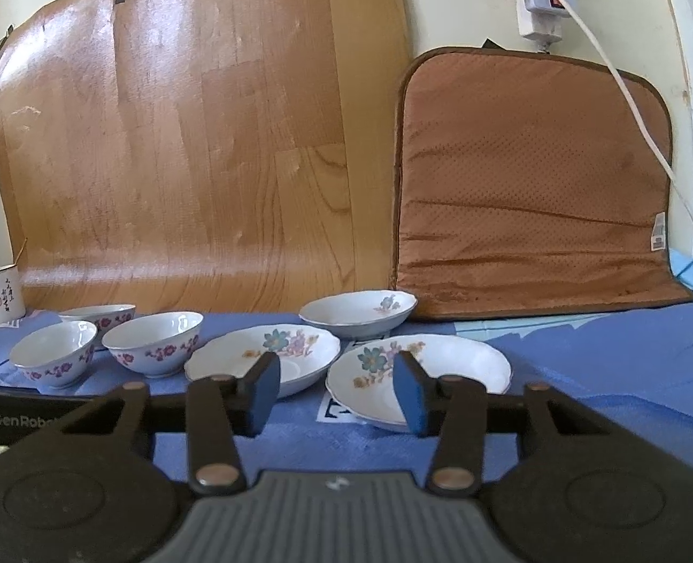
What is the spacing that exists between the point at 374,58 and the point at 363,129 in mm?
88

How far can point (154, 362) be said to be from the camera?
281 mm

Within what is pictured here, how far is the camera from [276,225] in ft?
1.619

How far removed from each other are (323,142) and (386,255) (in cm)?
15.5

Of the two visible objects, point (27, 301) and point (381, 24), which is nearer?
point (381, 24)

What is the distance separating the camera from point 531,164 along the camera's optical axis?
407mm

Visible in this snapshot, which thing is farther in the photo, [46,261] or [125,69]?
[46,261]

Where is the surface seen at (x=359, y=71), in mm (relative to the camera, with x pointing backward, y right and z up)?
(-419, 16, 243)

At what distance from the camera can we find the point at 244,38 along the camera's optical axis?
0.421 meters

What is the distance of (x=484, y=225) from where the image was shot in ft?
1.438

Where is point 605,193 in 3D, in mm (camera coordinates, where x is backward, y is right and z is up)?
(-402, 315, 103)

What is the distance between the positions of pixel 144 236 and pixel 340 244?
0.290 m

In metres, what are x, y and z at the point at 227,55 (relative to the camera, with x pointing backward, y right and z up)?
(-0.432, -0.149, 0.285)

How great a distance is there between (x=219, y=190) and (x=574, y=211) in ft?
1.453

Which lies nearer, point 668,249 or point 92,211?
point 668,249

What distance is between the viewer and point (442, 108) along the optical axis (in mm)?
408

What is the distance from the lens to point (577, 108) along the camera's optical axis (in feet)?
1.238

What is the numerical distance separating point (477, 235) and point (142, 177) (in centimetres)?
45.4

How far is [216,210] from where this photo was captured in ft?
1.637

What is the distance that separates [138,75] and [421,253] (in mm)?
457

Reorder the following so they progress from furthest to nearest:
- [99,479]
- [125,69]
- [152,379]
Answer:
[125,69]
[152,379]
[99,479]

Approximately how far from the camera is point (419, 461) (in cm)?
18.7

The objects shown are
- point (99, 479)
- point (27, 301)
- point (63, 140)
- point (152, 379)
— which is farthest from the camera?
point (27, 301)
